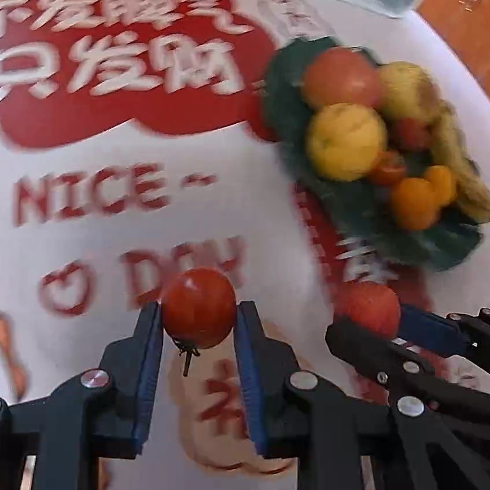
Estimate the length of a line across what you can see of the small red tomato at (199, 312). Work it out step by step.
Physical span ≈ 2.8 cm
Edge pixels: (191, 269), (206, 349)
Apparent span = √((206 − 191)² + (349 − 269)²) = 81 px
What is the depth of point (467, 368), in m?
0.20
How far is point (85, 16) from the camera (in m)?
0.28
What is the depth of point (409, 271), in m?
0.23
